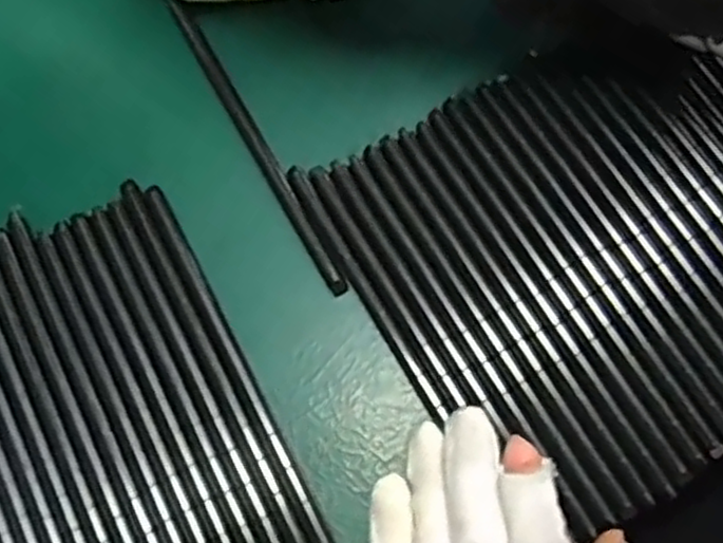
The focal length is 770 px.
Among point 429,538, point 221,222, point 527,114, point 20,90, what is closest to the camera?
point 429,538

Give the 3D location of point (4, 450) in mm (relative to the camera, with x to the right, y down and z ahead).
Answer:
(-136, 68, 306)

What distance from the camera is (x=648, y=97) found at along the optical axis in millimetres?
314

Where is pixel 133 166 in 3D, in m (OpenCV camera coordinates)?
(-0.135, -0.063, 0.468)

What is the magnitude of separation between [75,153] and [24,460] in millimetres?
206

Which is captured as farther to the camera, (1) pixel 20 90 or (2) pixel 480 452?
(1) pixel 20 90

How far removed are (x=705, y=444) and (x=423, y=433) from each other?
10.3 centimetres

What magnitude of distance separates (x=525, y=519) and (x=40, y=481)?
7.12 inches

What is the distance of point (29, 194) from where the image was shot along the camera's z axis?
440mm

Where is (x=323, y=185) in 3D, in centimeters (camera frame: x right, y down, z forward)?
(-1.5, -3.5, 31.8)

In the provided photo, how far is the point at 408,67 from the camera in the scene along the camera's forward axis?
346 millimetres

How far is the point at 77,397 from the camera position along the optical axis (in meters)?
0.309

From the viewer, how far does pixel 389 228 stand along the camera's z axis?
1.022ft

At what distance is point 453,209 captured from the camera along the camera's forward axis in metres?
0.311

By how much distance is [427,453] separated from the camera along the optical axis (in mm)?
282

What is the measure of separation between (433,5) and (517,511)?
0.211m

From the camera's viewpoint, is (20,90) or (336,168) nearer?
(336,168)

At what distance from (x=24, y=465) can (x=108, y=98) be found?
23.4cm

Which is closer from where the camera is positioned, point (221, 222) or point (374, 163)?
point (374, 163)

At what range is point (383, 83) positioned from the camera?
0.353 m

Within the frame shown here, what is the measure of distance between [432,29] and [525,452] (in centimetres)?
18.6

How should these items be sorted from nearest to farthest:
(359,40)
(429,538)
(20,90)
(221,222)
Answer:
(429,538)
(359,40)
(20,90)
(221,222)

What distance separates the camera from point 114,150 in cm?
46.4
